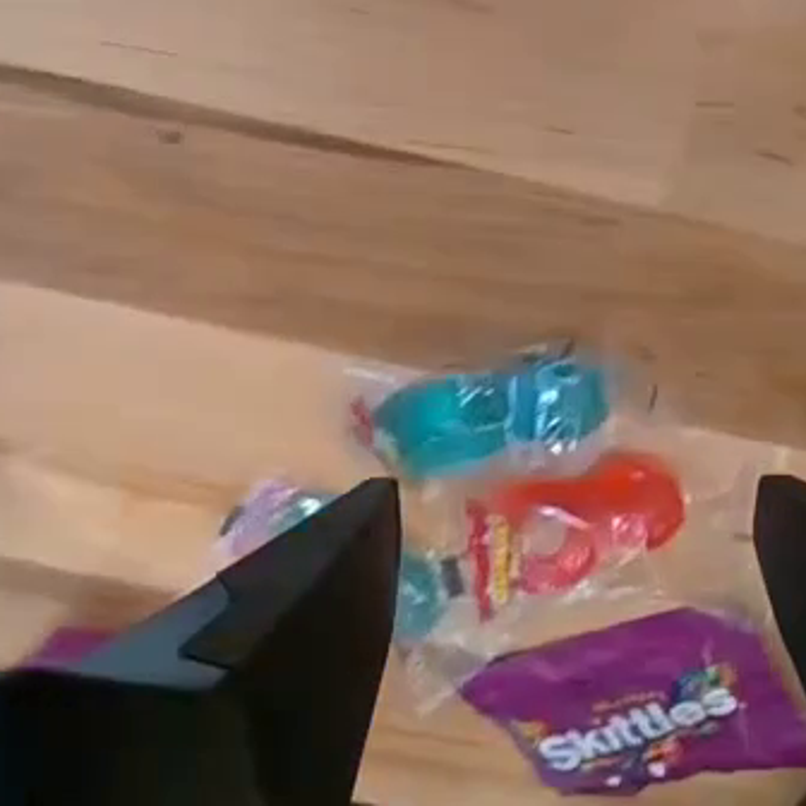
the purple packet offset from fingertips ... 17 mm right; 102 mm down; 68 mm forward
